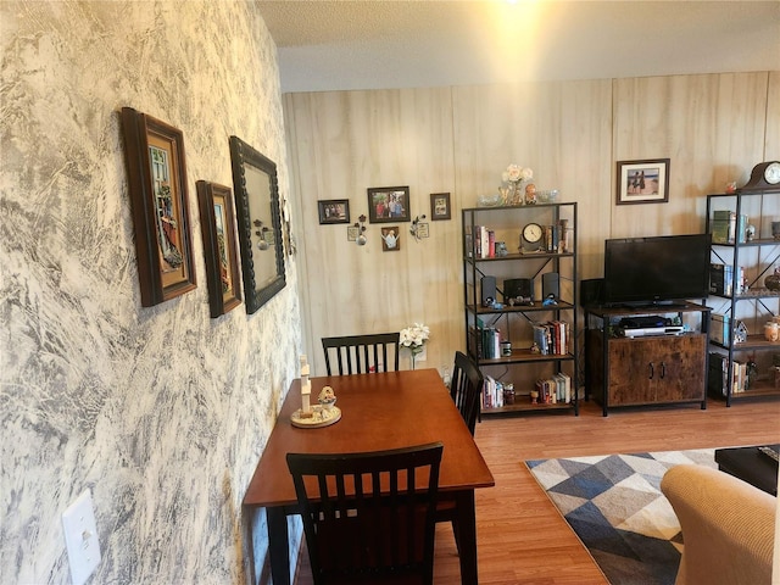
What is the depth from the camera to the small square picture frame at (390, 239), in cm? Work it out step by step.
Edge pixels: (390, 226), (390, 251)
Real span parallel to the image plane ≈ 21.2 cm
Span in pixels = 251 − 226 = 25 px
Focal length ≈ 480 px
Distance = focal length × real span / span in pixels = 480 × 21.2 / 25 = 407.0 cm
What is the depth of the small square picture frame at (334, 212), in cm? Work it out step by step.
Edge pixels: (318, 211), (349, 211)
Real span parallel to the image plane ≈ 26.7 cm
Span in pixels = 349 − 318 = 31 px
Distance = focal length × real span / span in pixels = 480 × 26.7 / 31 = 413.4 cm
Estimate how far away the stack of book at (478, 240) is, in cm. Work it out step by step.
Edge pixels: (480, 225), (480, 258)
Real span parallel to the image plane ≈ 26.5 cm
Span in pixels = 258 − 225 = 33 px
Distance = focal length × real span / span in pixels = 480 × 26.5 / 33 = 385.5 cm
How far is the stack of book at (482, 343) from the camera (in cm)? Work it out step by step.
Edge pixels: (469, 343), (501, 343)
Real span parallel to the image plane ≈ 25.9 cm
Span in pixels = 501 − 469 = 32 px
Distance = focal length × real span / span in pixels = 480 × 25.9 / 32 = 388.5 cm
